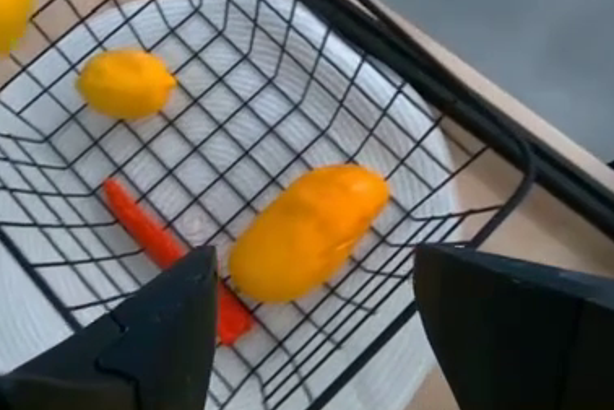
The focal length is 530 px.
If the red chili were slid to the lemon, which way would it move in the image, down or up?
Up.
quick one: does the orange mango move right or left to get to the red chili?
Left.
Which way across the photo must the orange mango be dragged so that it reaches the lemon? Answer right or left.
Left.
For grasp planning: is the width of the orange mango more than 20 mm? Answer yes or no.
Yes.
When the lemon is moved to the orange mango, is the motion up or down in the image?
Down.
